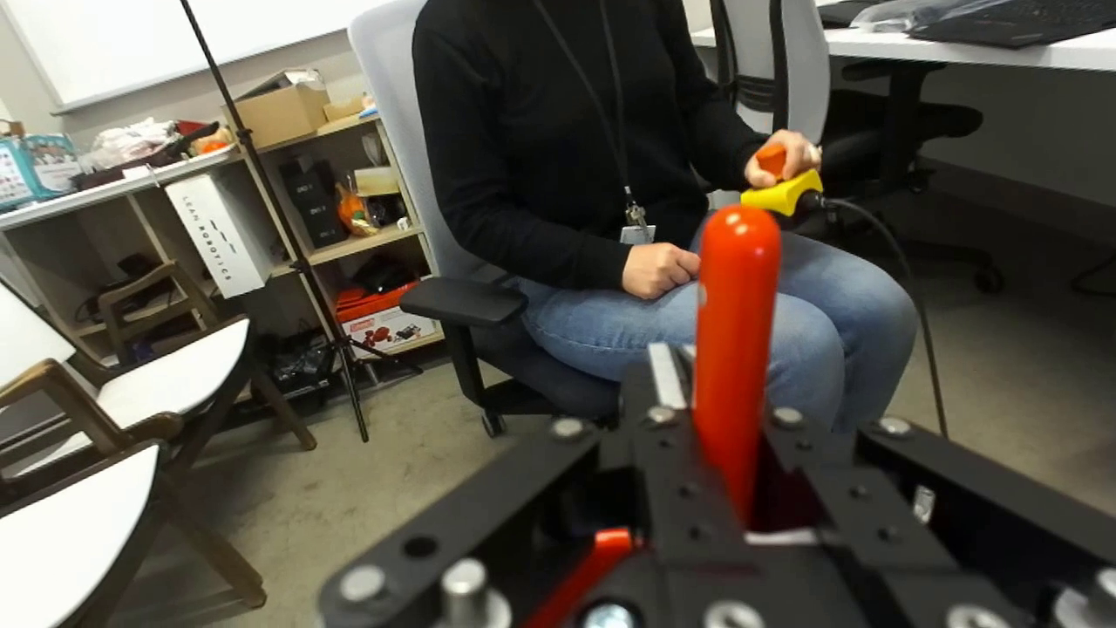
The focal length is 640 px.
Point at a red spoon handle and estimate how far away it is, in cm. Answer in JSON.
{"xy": [737, 331], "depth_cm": 10.9}
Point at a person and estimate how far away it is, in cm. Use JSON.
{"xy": [559, 132], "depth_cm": 90.0}
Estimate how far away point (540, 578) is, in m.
0.11
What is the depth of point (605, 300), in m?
0.97
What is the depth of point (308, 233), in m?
2.04
